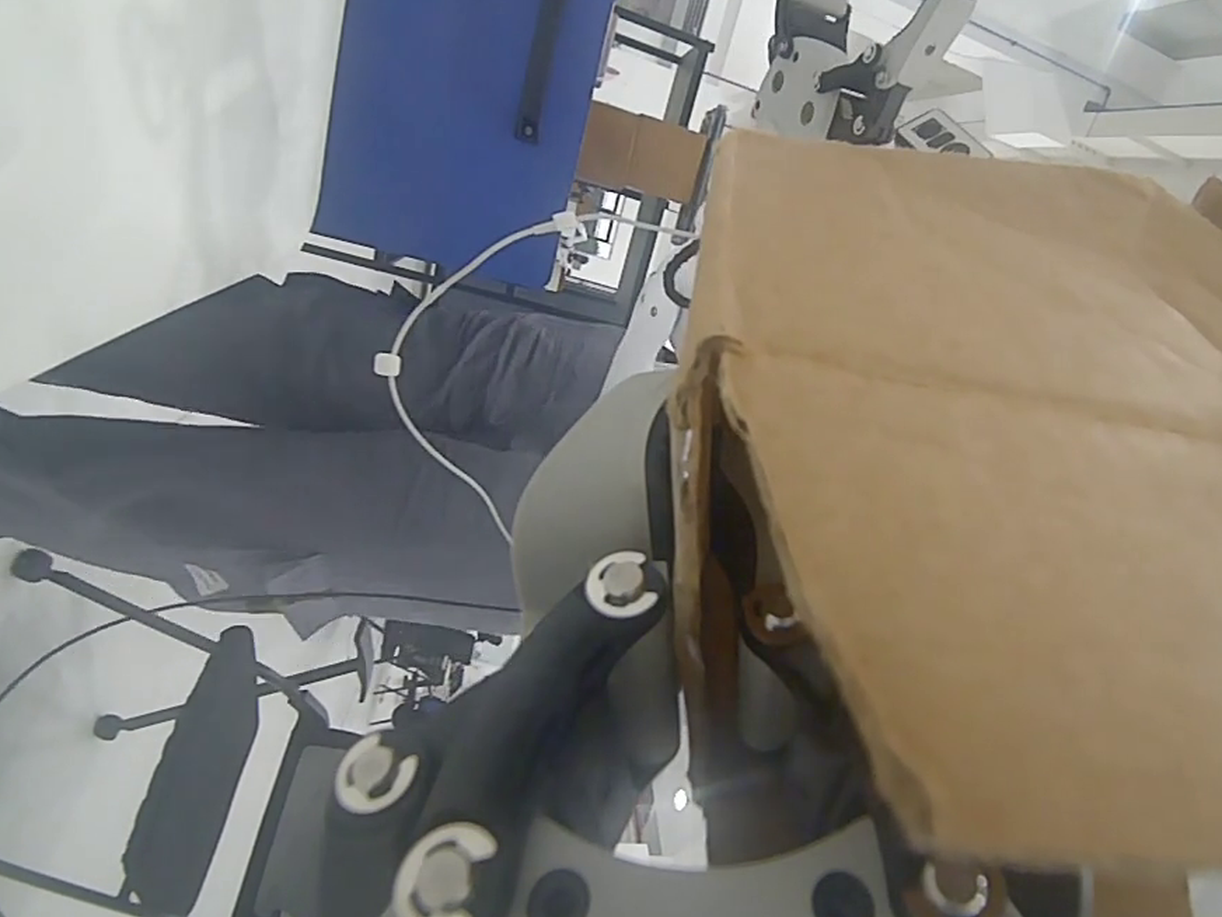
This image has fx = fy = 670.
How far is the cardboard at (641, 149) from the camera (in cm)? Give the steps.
True size ≈ 8.1 cm
Edge pixels: (630, 190), (650, 118)
Size in the image = √((650 − 630)² + (190 − 118)²) = 75 px
Depth = focal length × true size / size in the image = 670 × 8.1 / 75 = 72.4 cm
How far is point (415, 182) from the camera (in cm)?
59.0
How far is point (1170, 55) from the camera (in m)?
5.23
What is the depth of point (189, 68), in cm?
29.9
